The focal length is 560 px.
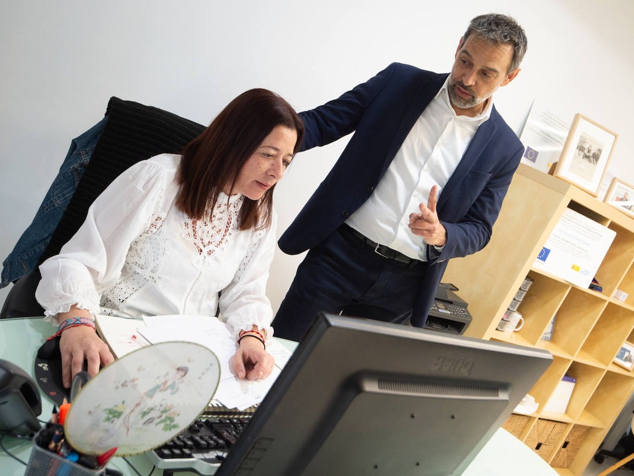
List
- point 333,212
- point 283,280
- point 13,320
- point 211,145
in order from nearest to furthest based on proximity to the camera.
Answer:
point 13,320 < point 211,145 < point 333,212 < point 283,280

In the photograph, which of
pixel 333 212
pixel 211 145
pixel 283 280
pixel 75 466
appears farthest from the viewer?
pixel 283 280

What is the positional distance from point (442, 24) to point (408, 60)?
0.87 ft

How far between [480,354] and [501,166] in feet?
4.84

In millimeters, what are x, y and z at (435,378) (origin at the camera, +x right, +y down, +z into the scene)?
(156, 184, 737)

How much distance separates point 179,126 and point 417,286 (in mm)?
1019

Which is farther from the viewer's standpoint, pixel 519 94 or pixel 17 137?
pixel 519 94

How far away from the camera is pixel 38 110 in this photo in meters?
2.15

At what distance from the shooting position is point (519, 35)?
1.84 meters

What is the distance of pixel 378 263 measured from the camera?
2015 mm

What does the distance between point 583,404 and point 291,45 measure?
118 inches

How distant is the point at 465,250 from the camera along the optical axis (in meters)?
1.97

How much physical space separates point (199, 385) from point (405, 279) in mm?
1433

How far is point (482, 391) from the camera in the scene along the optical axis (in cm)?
81

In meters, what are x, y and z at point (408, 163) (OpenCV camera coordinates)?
(0.33, -0.27, 2.04)

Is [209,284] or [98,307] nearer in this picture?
[98,307]

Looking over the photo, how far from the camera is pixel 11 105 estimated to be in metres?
2.12

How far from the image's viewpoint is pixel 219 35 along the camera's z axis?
232 centimetres

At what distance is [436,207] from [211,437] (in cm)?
137

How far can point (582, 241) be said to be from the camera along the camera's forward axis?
3.16 meters

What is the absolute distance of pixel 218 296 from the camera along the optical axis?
1593mm

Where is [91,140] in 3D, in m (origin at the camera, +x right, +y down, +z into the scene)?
(-0.63, -0.27, 1.59)

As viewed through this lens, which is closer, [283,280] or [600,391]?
[283,280]
